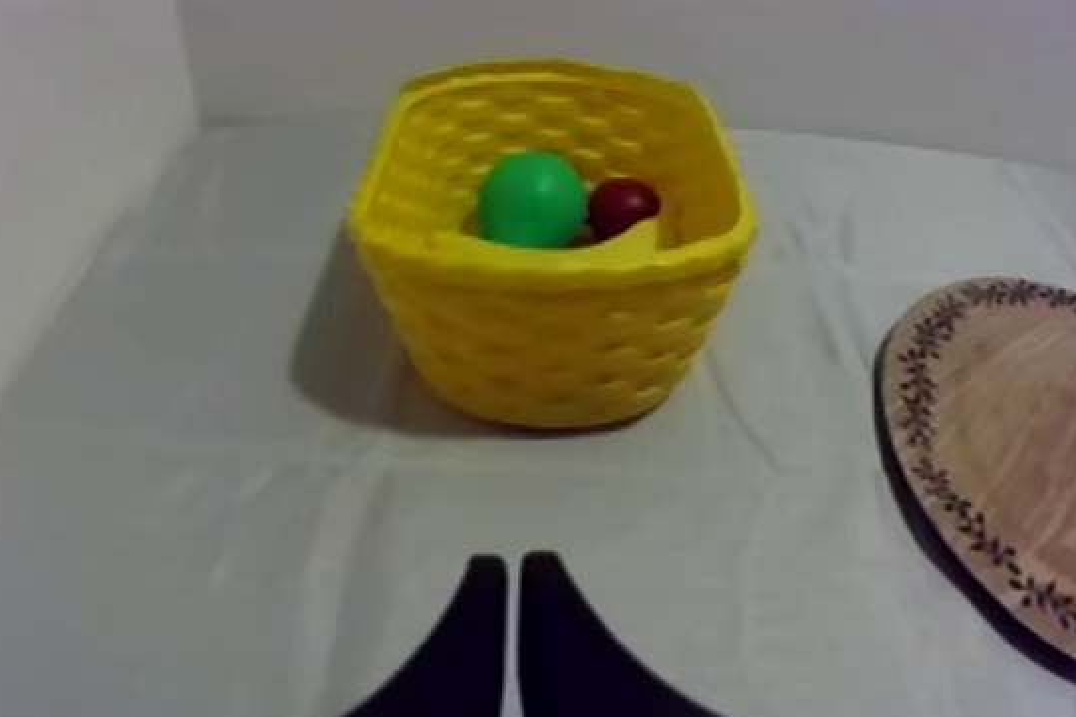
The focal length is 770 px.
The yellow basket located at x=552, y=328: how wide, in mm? 175 mm.
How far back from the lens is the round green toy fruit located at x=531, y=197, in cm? 45.2 cm.
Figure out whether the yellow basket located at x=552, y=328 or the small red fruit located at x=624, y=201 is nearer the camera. The yellow basket.
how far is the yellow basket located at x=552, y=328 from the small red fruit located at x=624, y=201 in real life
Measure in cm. 17.5 cm.
